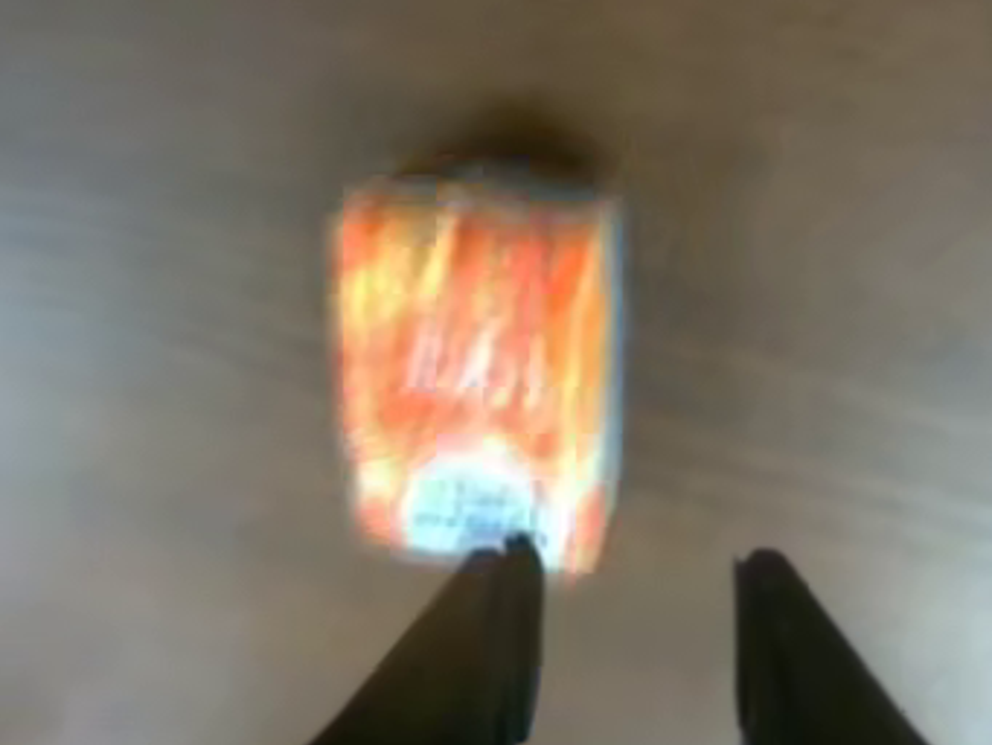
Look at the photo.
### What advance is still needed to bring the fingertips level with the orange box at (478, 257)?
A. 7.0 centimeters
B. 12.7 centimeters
A

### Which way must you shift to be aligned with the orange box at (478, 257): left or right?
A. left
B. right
A

